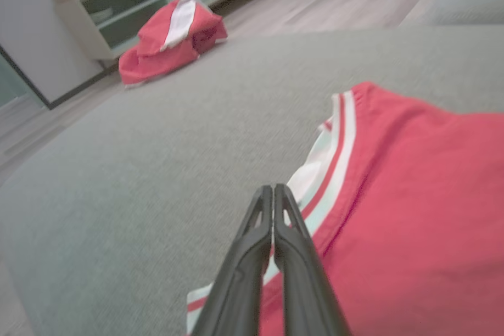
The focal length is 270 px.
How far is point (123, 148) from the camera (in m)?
0.298
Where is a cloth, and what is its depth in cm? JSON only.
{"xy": [179, 33], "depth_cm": 42.5}
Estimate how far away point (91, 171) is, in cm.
29.1
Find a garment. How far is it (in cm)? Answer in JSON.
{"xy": [460, 203], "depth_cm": 10.6}
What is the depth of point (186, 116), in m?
0.296
